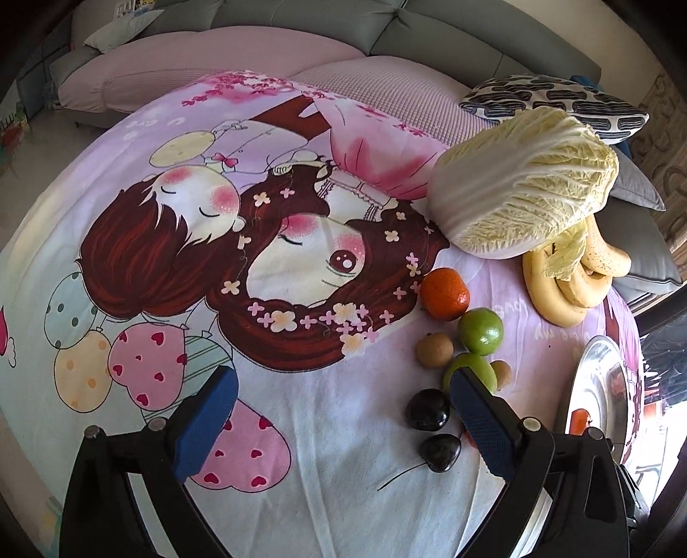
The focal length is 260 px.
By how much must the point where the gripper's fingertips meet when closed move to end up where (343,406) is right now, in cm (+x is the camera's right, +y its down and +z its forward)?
(0.1, 3.5, 2.5)

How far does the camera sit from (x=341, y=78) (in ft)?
1.24

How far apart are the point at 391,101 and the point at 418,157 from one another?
18.2cm

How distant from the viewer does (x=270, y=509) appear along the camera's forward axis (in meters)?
0.12

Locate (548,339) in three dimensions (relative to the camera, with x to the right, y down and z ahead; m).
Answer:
(0.226, 0.049, 0.220)

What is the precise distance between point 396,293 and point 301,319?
75mm

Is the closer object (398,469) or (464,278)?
(398,469)

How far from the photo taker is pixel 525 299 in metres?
0.23

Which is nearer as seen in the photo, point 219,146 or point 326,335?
point 326,335

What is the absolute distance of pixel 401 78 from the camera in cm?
40.7

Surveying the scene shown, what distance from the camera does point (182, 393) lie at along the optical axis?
133 millimetres

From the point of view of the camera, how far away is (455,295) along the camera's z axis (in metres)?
0.17

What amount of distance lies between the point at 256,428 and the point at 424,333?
0.13 m

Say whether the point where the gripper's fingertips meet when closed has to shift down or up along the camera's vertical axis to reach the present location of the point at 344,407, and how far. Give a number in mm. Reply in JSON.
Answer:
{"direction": "down", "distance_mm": 36}

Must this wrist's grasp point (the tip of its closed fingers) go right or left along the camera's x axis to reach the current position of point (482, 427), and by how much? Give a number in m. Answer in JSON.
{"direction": "right", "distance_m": 0.051}

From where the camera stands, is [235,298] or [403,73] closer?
[235,298]

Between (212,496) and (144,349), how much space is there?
104 mm

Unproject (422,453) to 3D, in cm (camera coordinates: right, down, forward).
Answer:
(5.3, 10.4, 14.6)

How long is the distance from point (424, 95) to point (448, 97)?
7.6 cm

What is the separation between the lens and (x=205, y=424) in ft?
0.24

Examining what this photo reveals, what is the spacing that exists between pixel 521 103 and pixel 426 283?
1.593 feet

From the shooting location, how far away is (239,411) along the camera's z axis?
0.14 m

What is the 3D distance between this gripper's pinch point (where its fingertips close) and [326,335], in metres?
0.04

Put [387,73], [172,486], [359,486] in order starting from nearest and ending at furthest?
[172,486], [359,486], [387,73]

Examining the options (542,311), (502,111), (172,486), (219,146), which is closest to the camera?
(172,486)

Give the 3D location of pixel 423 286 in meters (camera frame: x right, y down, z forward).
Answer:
(0.059, -0.006, 0.186)

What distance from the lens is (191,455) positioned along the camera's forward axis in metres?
0.06
